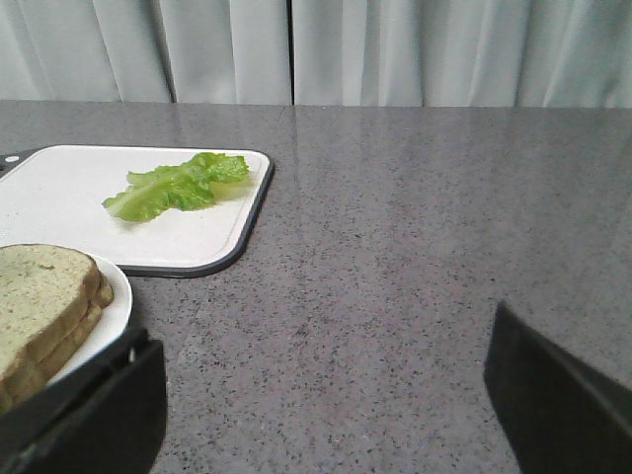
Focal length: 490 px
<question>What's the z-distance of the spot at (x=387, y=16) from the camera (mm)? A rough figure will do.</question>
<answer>about 682 millimetres</answer>
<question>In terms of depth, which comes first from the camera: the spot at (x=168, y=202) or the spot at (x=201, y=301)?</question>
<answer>the spot at (x=201, y=301)</answer>
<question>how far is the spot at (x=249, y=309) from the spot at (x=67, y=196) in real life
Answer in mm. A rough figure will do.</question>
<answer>about 277 millimetres</answer>
